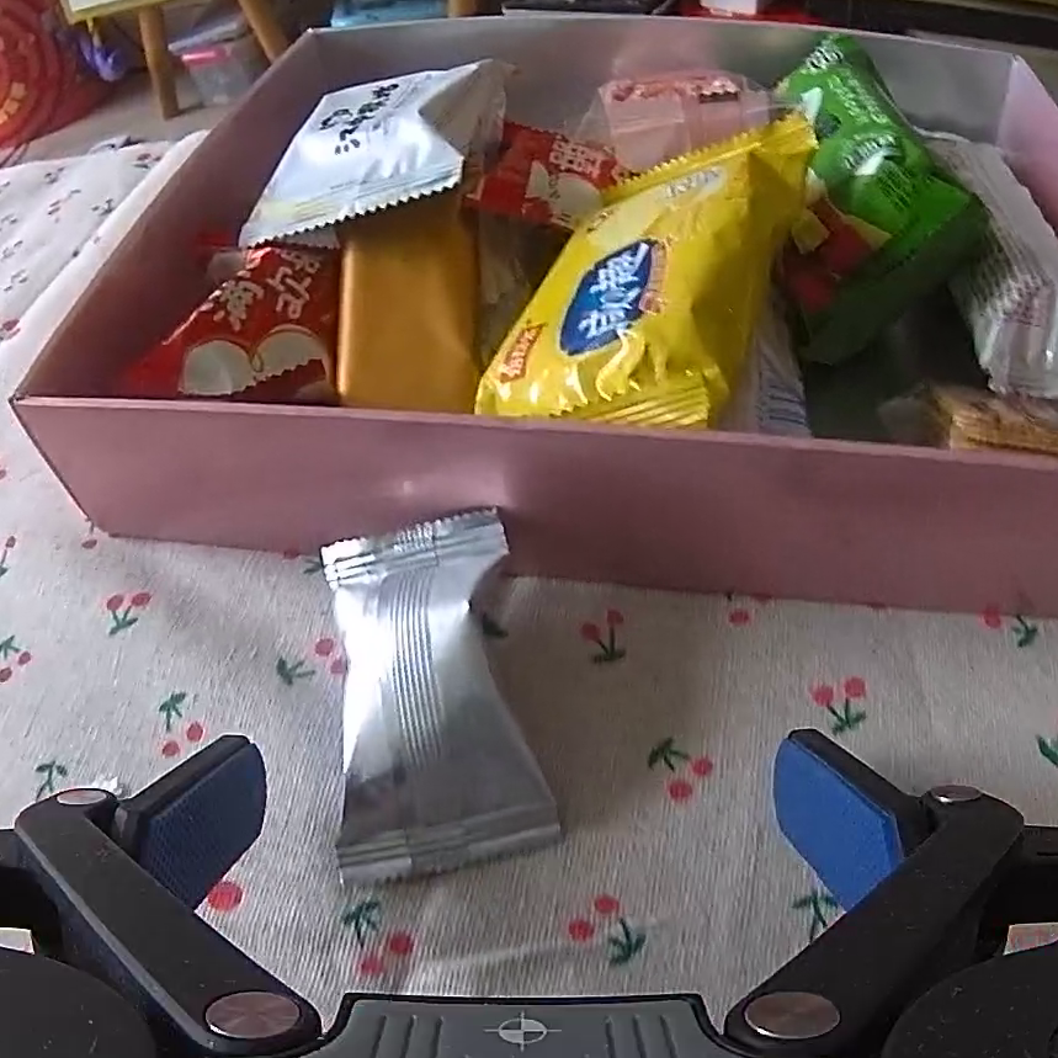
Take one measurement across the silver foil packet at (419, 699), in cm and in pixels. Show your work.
Real size ≈ 6.2 cm
Opposite edges: (388, 535), (453, 870)
Apparent size = √((453 − 388)² + (870 − 535)²) = 341 px
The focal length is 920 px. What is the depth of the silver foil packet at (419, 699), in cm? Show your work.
Distance = focal length × real size / apparent size = 920 × 6.2 / 341 = 16.7 cm
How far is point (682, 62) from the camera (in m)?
0.274
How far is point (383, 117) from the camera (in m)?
0.223
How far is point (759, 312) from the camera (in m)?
0.171
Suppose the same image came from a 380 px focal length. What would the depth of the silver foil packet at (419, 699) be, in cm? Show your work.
Distance = focal length × real size / apparent size = 380 × 6.2 / 341 = 6.9 cm
